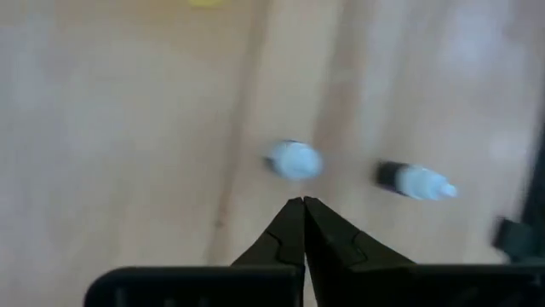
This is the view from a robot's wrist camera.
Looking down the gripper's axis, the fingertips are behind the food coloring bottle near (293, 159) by 2.4cm.
